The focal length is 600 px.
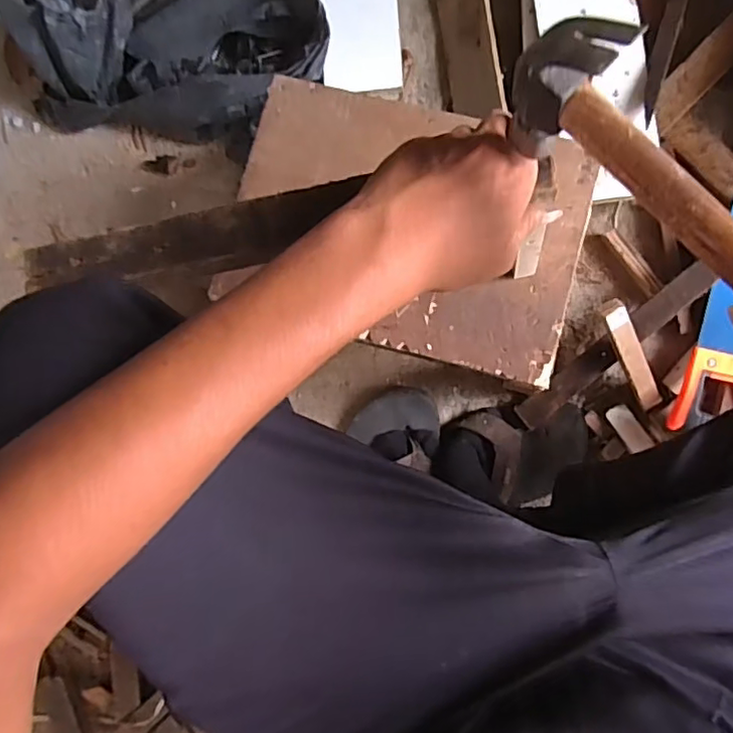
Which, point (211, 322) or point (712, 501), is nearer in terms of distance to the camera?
point (211, 322)

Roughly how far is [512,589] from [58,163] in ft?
2.696

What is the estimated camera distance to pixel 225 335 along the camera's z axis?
0.265 m

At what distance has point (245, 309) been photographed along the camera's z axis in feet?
0.884

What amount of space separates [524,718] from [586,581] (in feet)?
0.313

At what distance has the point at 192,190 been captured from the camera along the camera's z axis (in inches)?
32.82

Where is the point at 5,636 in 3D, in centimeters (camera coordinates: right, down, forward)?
(-13.0, 9.9, 23.3)

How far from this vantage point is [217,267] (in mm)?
376

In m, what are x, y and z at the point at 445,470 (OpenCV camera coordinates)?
(0.095, 0.122, 0.692)

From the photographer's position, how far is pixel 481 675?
391 mm

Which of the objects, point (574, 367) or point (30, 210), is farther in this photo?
point (30, 210)

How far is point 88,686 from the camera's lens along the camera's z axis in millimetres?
798

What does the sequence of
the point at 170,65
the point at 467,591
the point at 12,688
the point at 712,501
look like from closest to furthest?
the point at 12,688, the point at 467,591, the point at 712,501, the point at 170,65

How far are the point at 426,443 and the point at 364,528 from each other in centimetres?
33.7

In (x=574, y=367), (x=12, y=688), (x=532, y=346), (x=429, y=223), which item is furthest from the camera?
(x=574, y=367)

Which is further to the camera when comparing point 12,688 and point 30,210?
point 30,210

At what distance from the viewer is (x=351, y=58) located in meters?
0.775

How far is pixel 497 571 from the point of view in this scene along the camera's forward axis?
0.397 meters

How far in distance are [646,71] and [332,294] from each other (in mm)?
600

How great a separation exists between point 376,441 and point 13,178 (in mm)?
632

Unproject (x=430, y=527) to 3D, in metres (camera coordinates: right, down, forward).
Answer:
(0.043, 0.105, 0.390)

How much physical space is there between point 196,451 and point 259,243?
151 millimetres

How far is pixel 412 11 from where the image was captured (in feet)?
2.567
